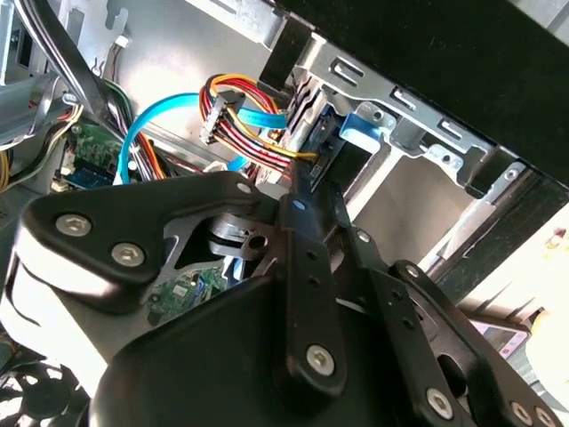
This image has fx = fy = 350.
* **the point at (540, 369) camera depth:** 47.2cm
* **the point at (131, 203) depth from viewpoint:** 8.3cm
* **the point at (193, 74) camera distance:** 28.3cm
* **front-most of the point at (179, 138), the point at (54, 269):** The point at (54, 269)
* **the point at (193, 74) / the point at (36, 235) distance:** 24.8cm
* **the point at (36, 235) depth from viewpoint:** 6.5cm
